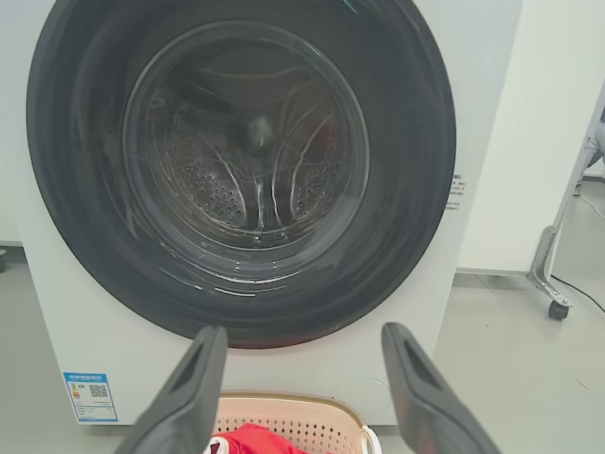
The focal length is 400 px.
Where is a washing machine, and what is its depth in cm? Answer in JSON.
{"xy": [243, 120], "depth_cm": 48.7}
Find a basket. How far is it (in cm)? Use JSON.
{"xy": [323, 427], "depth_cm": 56.5}
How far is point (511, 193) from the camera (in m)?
1.104
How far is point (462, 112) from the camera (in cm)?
44.6
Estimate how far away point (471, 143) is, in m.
0.463
